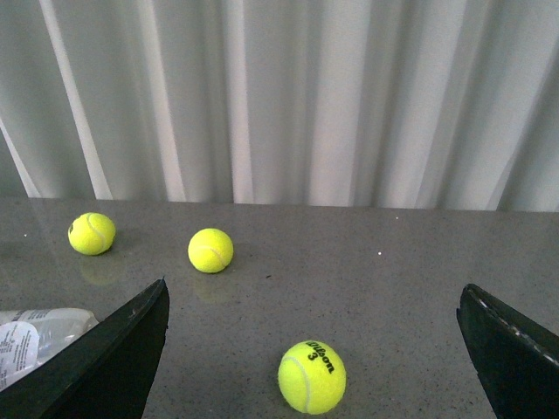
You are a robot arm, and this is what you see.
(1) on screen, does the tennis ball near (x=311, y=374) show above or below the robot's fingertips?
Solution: Below.
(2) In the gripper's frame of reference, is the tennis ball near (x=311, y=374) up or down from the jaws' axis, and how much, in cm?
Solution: Down by 21.8 cm.
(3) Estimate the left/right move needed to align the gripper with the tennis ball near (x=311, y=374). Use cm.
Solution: Right by 2.1 cm.
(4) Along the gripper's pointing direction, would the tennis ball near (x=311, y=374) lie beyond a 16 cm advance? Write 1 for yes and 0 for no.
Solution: 0
